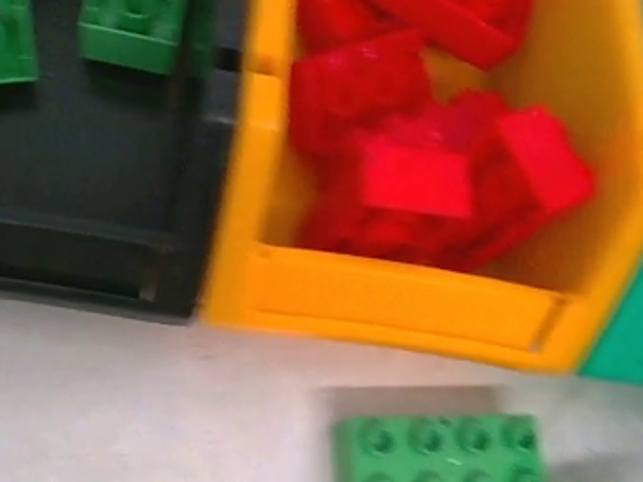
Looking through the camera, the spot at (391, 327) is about 9.0 inches away.
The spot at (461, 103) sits 10.5 inches from the camera.
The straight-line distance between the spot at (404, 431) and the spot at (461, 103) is 4.4 inches.
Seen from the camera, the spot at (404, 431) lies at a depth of 9.2 inches.
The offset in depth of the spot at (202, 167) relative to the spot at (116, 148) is -2.5 inches.
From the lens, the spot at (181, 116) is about 10.0 inches away.
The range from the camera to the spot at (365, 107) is 10.3 inches.
